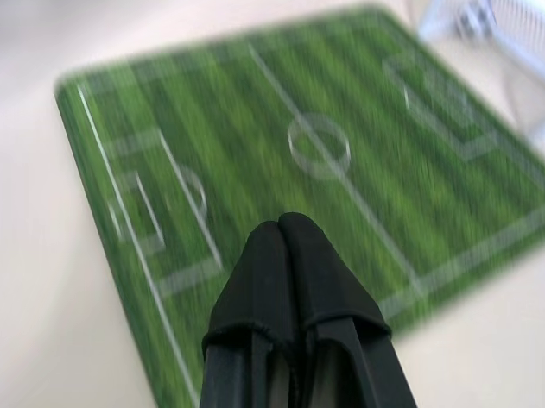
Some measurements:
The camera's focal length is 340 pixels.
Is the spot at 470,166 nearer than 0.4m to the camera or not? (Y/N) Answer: Y
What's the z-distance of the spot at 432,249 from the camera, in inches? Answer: 6.7in
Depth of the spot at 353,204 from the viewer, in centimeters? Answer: 18.0cm
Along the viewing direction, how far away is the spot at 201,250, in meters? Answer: 0.159m
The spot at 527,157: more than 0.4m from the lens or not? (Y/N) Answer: N
